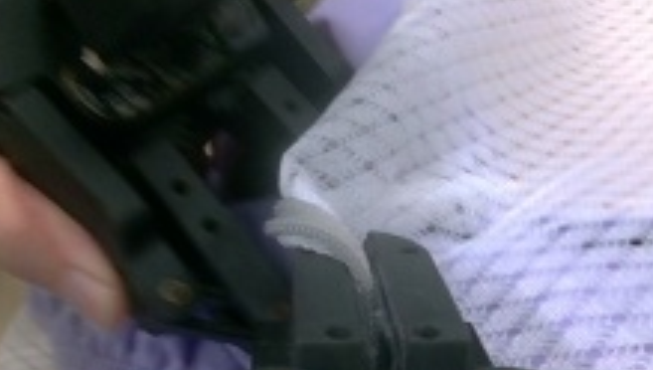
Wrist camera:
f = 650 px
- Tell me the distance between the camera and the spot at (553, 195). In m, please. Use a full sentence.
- From the lens, the spot at (553, 195) is about 0.184 meters away.
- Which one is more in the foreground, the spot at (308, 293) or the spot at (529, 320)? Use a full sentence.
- When the spot at (308, 293) and the spot at (529, 320) are compared by distance to the camera, the closer is the spot at (308, 293).
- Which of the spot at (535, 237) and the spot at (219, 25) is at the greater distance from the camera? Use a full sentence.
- Of the spot at (535, 237) and the spot at (219, 25), the more remote from the camera is the spot at (535, 237).
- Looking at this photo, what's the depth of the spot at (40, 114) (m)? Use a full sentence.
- Looking through the camera, the spot at (40, 114) is about 0.123 meters away.
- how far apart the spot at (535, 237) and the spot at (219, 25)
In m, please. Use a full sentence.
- Measured in 3D, the distance from the spot at (535, 237) to the spot at (219, 25) is 0.098 meters.
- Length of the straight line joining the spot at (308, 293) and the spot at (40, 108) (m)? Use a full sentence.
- The distance of the spot at (308, 293) from the spot at (40, 108) is about 0.069 meters.
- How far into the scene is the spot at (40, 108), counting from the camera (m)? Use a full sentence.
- From where the picture was taken, the spot at (40, 108) is about 0.124 meters away.
